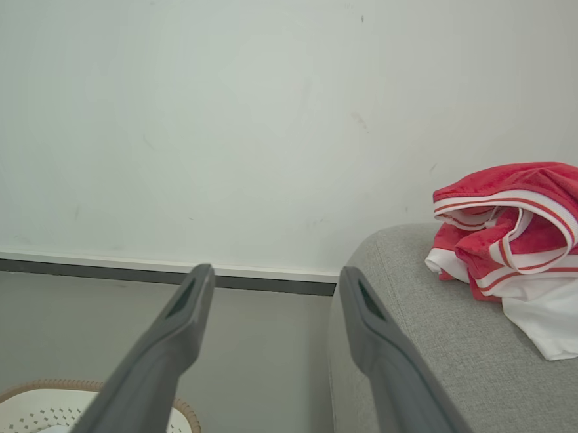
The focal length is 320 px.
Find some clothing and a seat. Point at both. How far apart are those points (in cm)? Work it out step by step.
Clothing: at (557, 242), depth ≈ 24.7 cm
Seat: at (452, 380), depth ≈ 24.5 cm
Difference in the image plane ≈ 13.8 cm
Depth difference = 24.7 − 24.5 = 0.2 cm
Straight-line distance = √(difference in the image plane² + depth difference²) = √(13.8² + 0.2²) = 13.8 cm
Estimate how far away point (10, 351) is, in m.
0.65
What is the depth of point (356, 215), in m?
0.71
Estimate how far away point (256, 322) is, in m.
0.75
